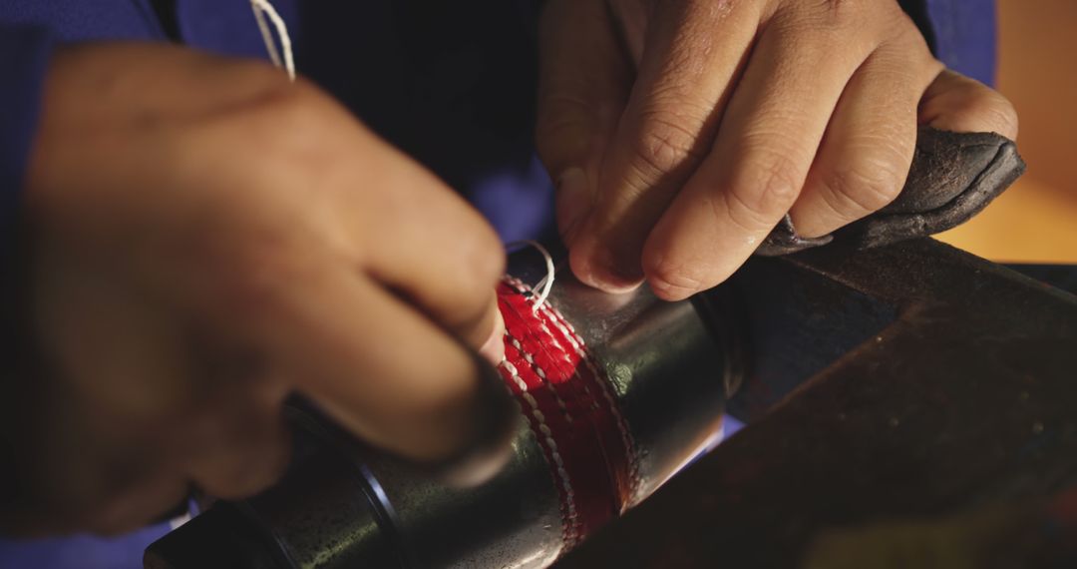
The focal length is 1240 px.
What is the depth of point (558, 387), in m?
0.309
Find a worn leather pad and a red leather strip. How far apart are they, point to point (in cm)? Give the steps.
Worn leather pad: at (925, 192), depth: about 31.4 cm
Red leather strip: at (566, 411), depth: about 30.7 cm
Difference across the image: about 10.7 cm
Depth difference = 31.4 - 30.7 = 0.7 cm
Distance = sqrt(difference across the image^2 + depth difference^2) = sqrt(10.7^2 + 0.7^2) = 10.7 cm
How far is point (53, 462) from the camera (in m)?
0.194
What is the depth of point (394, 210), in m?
0.199
